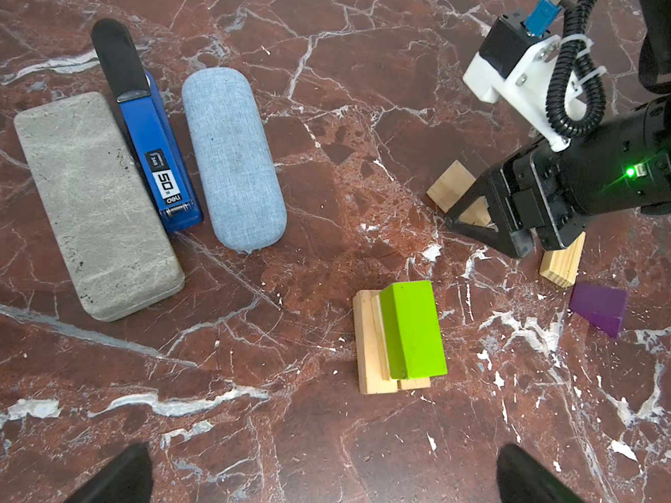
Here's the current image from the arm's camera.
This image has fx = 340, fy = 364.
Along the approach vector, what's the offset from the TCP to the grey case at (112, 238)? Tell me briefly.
Approximately 16.9 cm.
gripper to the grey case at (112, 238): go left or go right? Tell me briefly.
Confirmed: left.
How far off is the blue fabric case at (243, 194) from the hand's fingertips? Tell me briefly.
approx 21.7 cm
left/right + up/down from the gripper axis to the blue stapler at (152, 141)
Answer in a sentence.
I'd say 13.0 cm to the left and 5.5 cm up.
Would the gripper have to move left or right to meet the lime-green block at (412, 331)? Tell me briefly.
Right, that's it.
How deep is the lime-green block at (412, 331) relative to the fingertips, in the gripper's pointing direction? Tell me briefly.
The lime-green block at (412, 331): 12.6 cm.
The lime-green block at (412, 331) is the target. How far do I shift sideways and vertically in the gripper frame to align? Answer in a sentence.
To center the lime-green block at (412, 331) on the tool axis, the gripper moves 5.9 cm to the right and 4.8 cm down.
